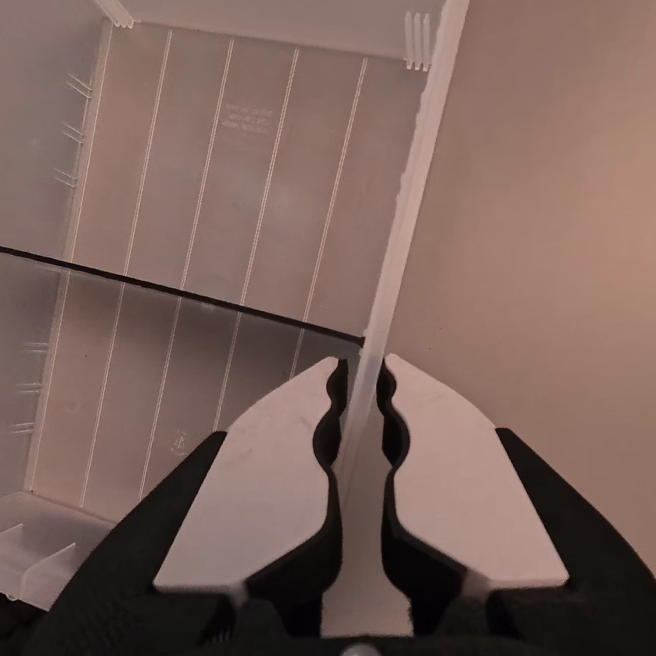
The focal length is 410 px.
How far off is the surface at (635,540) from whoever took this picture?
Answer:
The surface at (635,540) appears at a camera distance of 0.159m.
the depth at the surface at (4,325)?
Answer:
The camera sees the surface at (4,325) at a depth of 0.228m.
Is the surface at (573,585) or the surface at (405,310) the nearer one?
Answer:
Of the surface at (573,585) and the surface at (405,310), the lower depth value goes to the surface at (573,585).
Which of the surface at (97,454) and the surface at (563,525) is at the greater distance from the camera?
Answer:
Between the surface at (563,525) and the surface at (97,454), the one that lies farther from the camera is the surface at (97,454).
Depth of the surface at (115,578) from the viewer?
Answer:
In this image, the depth of the surface at (115,578) is roughly 0.063m.
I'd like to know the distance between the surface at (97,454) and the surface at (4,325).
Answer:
A straight line from the surface at (97,454) to the surface at (4,325) would be 0.080m long.
